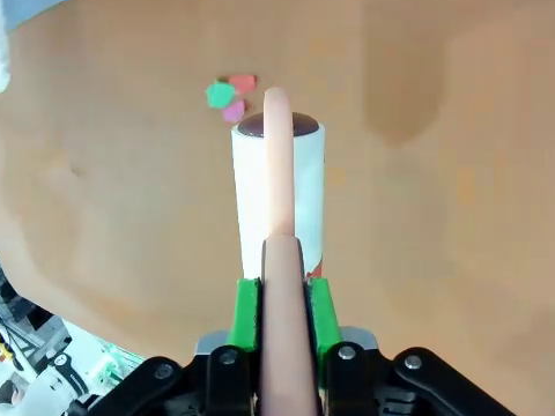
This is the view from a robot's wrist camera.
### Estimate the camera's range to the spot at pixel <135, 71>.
~40.6 centimeters

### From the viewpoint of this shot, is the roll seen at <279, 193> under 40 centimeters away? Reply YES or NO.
YES

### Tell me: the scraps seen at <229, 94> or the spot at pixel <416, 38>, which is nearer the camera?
The spot at pixel <416, 38>

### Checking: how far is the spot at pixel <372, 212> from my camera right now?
~34.8 centimeters

